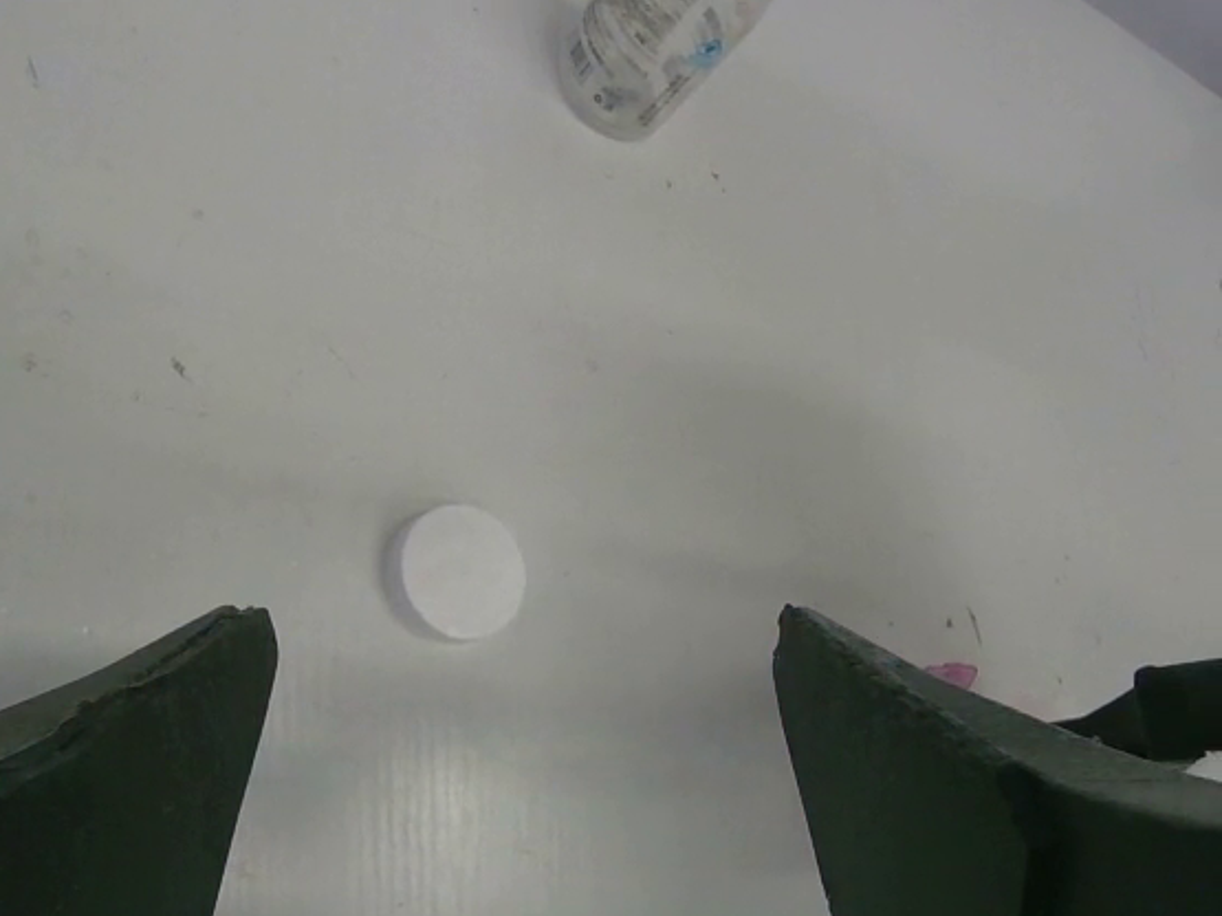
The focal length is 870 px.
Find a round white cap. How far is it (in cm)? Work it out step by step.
Location: (456, 573)
Endpoints: (388, 572), (525, 572)
Apparent span = 525 − 388 = 137 px
Actual span ≈ 4.0 cm
Depth = focal length × actual span ÷ apparent span = 870 × 4.0 ÷ 137 = 25.4 cm
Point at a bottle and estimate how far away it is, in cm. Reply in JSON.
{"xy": [646, 40], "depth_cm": 29.2}
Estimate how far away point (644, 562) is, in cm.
28.3
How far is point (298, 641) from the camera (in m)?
0.223
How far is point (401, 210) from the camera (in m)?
0.275
